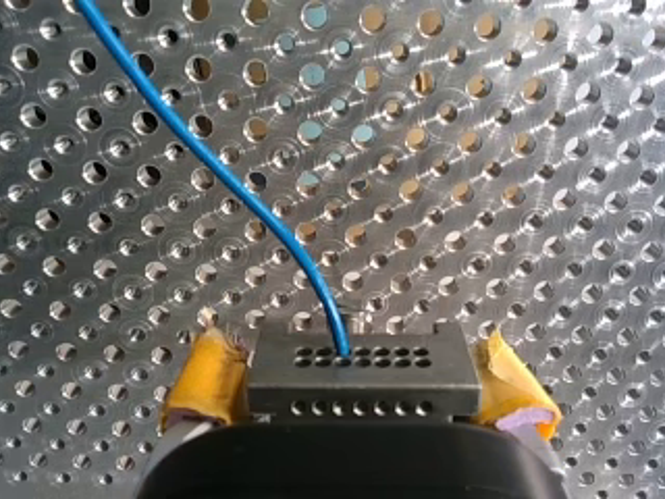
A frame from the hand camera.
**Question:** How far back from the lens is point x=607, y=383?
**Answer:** 28.0 centimetres

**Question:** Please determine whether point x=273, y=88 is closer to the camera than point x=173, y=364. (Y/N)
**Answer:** Y

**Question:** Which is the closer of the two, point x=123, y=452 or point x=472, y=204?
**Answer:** point x=472, y=204

